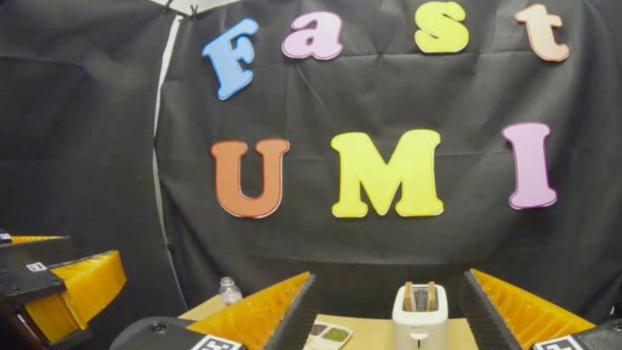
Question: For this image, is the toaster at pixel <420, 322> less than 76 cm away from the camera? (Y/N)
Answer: Y

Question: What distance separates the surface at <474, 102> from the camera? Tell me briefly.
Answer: Maybe 81 cm.

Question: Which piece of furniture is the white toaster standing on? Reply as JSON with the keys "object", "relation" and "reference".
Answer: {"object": "white toaster", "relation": "on", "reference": "table"}

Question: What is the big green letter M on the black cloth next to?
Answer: The big letter M is yellow, not green, and it is between the U and the I.

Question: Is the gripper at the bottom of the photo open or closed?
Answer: Open

